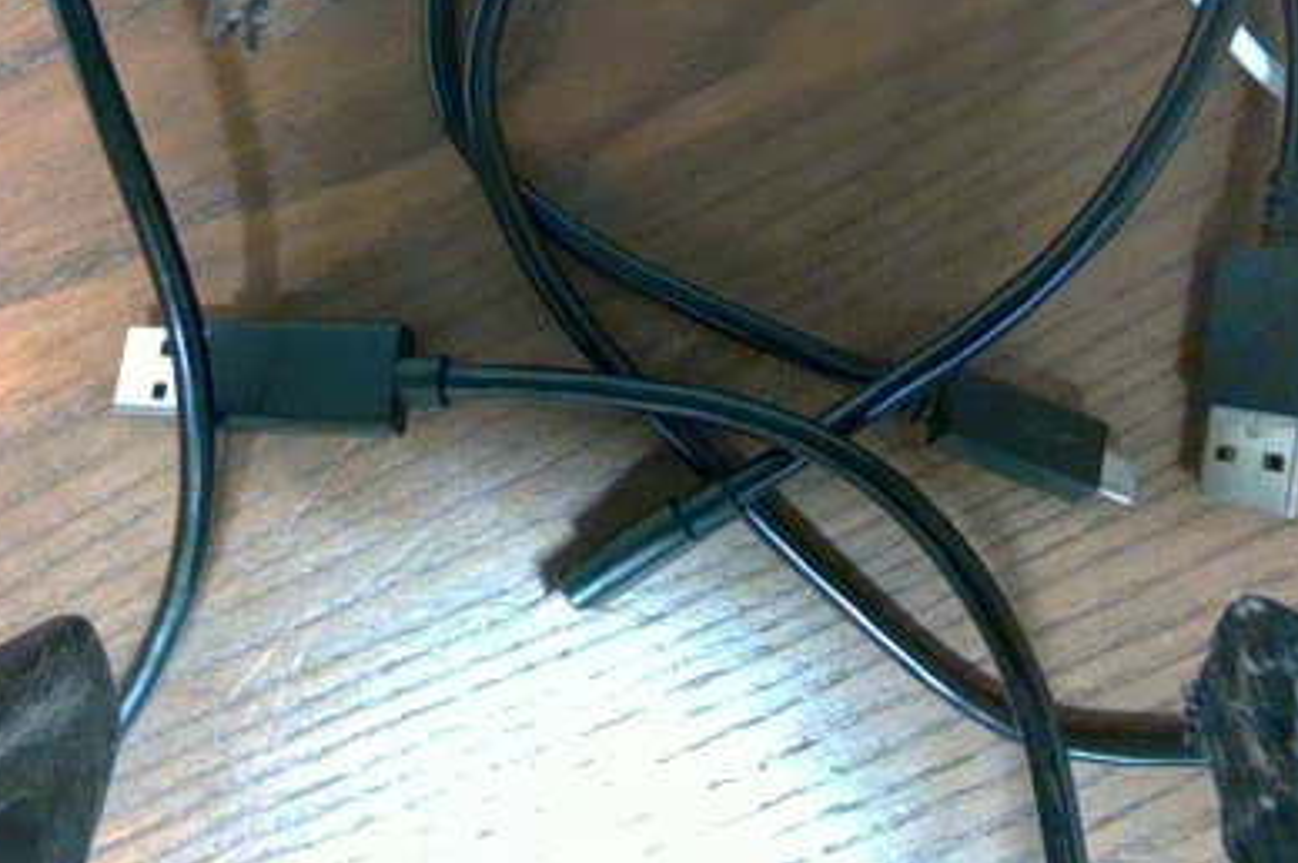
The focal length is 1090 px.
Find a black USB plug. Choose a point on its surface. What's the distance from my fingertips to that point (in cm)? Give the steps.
Where the fingertips would meet: at (629, 739), depth: about 9.5 cm
Black USB plug: at (1286, 282), depth: about 13.3 cm
Forward = object depth - fingertip depth = 13.3 - 9.5 = 3.8 cm
Right of the fingertips: about 8.1 cm
Down from the fingertips: about -4.2 cm
Distance = sqrt(forward^2 + right^2 + down^2) = sqrt(3.8^2 + 8.1^2 + (-4.2)^2) = 9.9 cm
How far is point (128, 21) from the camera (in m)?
0.153
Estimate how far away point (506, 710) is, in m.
0.150
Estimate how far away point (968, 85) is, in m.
0.145
